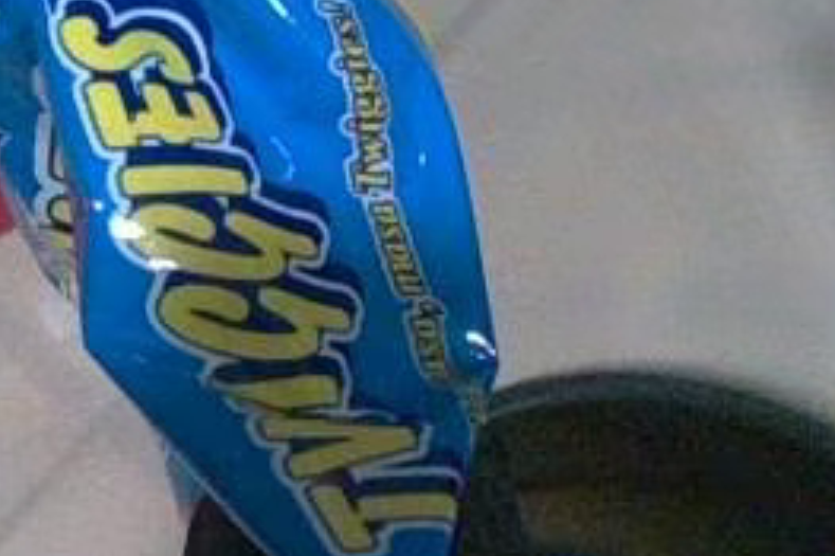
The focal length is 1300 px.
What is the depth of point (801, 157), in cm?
70.1
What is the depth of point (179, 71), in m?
0.076
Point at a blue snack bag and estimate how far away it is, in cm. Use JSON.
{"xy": [211, 115], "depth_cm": 7.6}
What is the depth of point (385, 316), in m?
0.077
